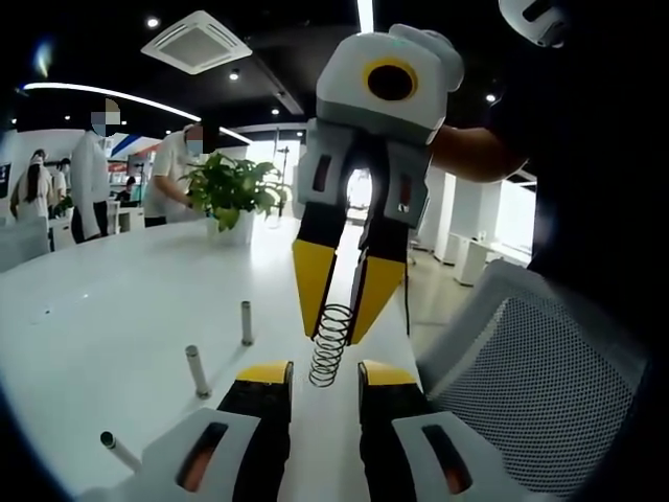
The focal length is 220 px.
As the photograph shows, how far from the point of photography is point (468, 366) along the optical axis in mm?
190

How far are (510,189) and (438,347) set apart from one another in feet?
16.65

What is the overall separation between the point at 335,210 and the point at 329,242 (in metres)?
0.02

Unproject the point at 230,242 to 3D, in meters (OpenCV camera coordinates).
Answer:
(-0.337, -0.064, 0.694)

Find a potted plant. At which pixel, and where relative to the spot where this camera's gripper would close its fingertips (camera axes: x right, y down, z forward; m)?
[235,187], offset (-0.305, -0.293, 0.519)

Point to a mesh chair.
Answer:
(544, 367)

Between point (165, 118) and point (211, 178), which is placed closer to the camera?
point (211, 178)

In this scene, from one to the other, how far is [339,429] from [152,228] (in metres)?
1.22

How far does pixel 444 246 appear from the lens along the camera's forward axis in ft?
13.48

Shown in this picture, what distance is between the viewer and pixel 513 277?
18.1cm

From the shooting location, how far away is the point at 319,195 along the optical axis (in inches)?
4.44

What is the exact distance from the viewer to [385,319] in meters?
0.36

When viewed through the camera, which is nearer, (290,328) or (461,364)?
(461,364)

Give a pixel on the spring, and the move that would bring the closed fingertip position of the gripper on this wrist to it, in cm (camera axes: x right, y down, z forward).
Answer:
(331, 343), offset (-0.3, -1.7, -1.0)

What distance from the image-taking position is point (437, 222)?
464.3 cm

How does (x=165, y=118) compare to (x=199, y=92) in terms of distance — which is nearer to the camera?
(x=199, y=92)

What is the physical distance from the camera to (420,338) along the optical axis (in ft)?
5.45

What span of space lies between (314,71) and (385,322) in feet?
12.53

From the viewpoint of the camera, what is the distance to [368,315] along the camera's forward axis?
0.339 feet

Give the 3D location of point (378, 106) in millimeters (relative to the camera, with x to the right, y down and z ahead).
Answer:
(27, -85, 97)
